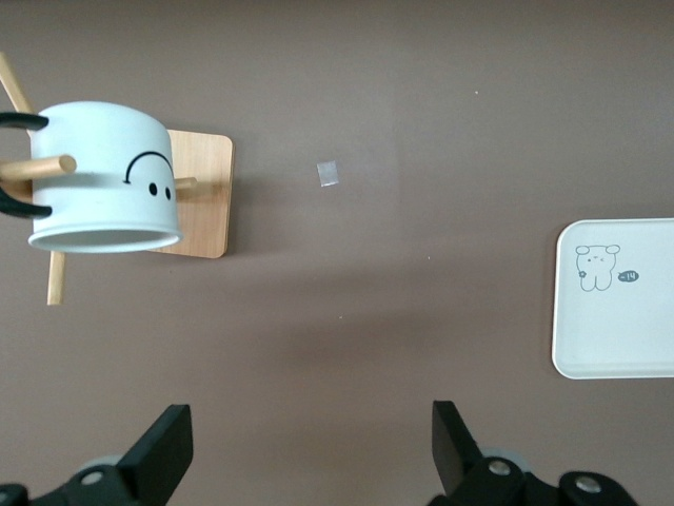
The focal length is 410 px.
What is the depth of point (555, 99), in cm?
52.0
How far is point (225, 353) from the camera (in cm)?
56.9
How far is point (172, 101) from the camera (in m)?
0.526
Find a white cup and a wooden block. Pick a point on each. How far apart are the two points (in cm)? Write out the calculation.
White cup: pixel (113, 206), depth ≈ 25.5 cm
Wooden block: pixel (202, 155), depth ≈ 52.6 cm
Offset across the image ≈ 10.5 cm
Depth offset = 52.6 − 25.5 = 27.1 cm
Total distance = √(offset across the image² + depth offset²) = √(10.5² + 27.1²) = 29.1 cm
